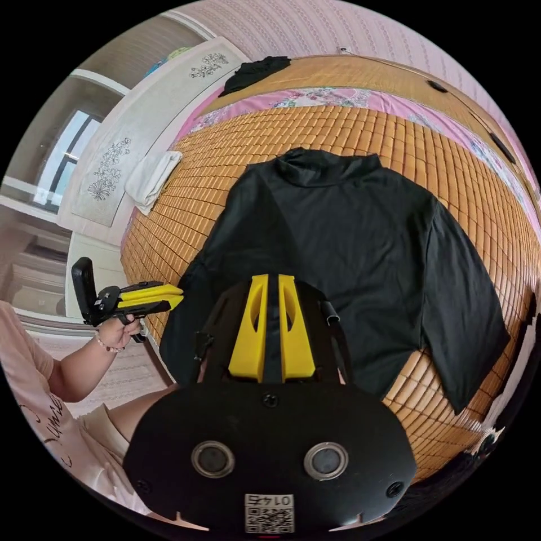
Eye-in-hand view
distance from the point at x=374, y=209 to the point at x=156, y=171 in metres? 0.746
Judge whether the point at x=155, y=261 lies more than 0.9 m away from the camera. no
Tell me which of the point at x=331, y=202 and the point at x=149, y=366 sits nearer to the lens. point at x=331, y=202
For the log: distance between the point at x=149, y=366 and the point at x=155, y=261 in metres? 1.498
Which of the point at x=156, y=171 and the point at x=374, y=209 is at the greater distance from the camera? point at x=156, y=171
